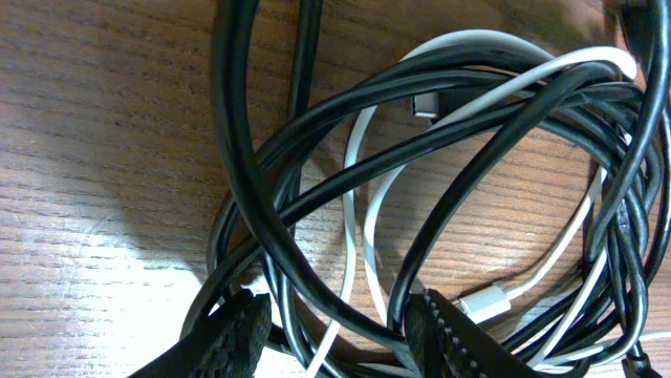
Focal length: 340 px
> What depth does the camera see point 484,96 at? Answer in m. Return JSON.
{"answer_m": 0.087}
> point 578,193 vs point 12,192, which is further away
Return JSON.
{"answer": "point 578,193"}
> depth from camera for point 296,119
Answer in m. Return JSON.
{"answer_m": 0.079}
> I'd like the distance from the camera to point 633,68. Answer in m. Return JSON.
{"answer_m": 0.097}
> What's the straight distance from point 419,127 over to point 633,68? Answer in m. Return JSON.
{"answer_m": 0.064}
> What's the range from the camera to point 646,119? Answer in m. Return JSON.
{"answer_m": 0.098}
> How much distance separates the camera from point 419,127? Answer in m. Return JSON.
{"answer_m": 0.097}
